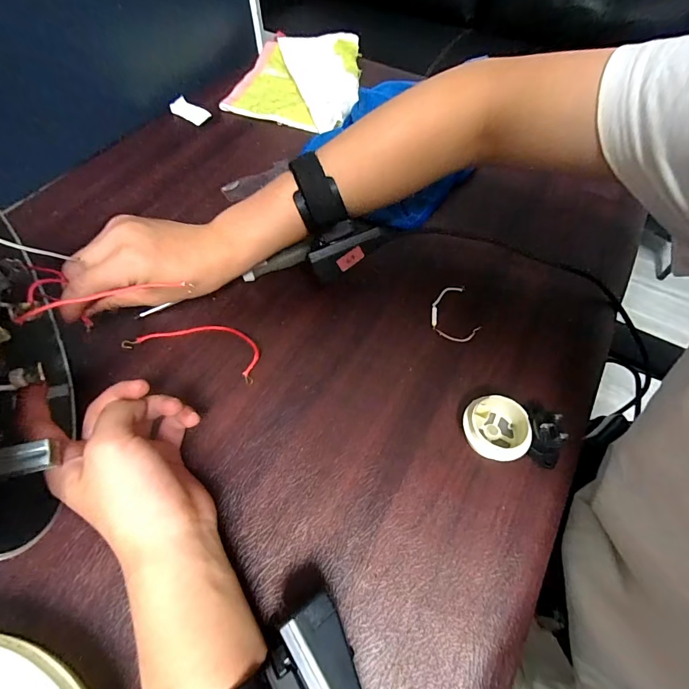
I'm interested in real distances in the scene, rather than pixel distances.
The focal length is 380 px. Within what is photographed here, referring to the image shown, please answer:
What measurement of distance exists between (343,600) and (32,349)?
293 millimetres

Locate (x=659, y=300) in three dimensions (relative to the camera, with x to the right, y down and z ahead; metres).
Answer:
(0.393, -0.055, 0.481)

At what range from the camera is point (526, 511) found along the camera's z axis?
263mm

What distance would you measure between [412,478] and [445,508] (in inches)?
1.12

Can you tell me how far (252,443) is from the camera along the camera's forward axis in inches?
11.32

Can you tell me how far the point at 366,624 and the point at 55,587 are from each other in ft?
0.634

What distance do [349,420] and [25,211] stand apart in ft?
1.370

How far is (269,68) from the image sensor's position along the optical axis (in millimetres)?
566

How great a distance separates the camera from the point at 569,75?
0.808 ft

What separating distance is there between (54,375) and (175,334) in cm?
9.3

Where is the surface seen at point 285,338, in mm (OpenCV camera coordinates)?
(-51, -5, 332)

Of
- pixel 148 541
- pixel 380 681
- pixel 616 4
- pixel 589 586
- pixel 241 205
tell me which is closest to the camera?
pixel 148 541

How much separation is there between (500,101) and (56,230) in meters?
0.431

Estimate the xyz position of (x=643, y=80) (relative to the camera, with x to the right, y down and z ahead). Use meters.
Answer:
(0.172, -0.151, 0.221)

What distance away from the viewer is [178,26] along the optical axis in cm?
52.4

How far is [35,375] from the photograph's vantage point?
235 millimetres

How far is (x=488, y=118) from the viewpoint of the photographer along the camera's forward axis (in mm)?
270

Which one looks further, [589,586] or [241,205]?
[241,205]

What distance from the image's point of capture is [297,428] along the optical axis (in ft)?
0.960

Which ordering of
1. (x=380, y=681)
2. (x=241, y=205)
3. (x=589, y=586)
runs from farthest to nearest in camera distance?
(x=241, y=205)
(x=589, y=586)
(x=380, y=681)

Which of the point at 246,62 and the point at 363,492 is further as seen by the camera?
the point at 246,62

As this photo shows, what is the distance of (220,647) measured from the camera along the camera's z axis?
0.178 m

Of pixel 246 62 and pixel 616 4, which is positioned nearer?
pixel 246 62
